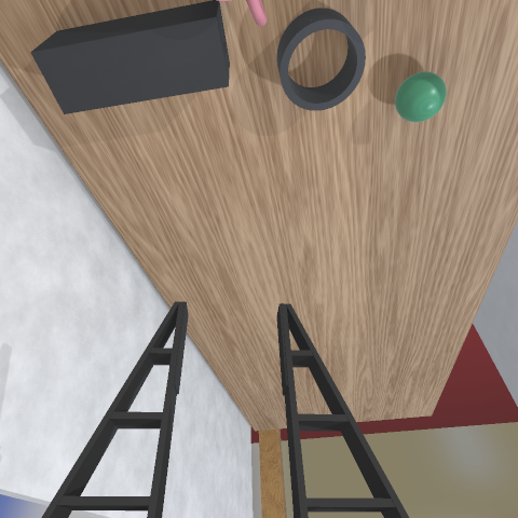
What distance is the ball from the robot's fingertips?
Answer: 16.0 inches.
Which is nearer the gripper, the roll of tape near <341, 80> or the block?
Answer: The block.
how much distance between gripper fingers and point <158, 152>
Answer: 17.4 inches.
